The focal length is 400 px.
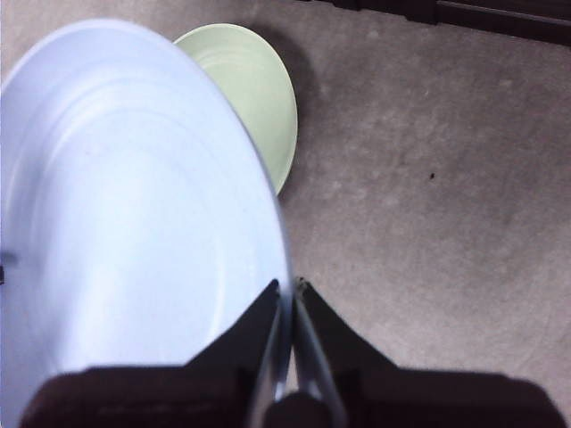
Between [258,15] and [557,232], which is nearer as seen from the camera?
[557,232]

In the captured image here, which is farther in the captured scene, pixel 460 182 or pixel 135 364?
pixel 460 182

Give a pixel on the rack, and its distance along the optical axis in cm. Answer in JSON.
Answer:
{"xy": [500, 13], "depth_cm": 26.0}

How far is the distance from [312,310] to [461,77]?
248 millimetres

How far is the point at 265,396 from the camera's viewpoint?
9.0cm

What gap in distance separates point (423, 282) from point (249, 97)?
0.740 feet

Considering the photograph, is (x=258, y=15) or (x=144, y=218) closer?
(x=144, y=218)

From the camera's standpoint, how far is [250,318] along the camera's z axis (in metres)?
0.10

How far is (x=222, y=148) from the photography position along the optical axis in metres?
0.16

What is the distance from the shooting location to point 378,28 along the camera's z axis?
31.9cm

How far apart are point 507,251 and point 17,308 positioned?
298mm

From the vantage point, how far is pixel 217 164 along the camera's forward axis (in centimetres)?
16.0

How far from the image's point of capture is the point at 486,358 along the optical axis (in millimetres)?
276

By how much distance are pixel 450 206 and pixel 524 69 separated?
4.03 inches

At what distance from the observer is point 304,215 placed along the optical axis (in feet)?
1.14

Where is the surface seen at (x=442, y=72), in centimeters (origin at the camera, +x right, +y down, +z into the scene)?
(10.9, -10.2, 29.5)

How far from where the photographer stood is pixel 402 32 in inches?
12.18

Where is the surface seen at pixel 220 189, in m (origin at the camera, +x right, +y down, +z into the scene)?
(-0.029, -0.009, 0.162)

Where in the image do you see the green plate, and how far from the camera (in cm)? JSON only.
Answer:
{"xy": [250, 98], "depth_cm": 37.8}
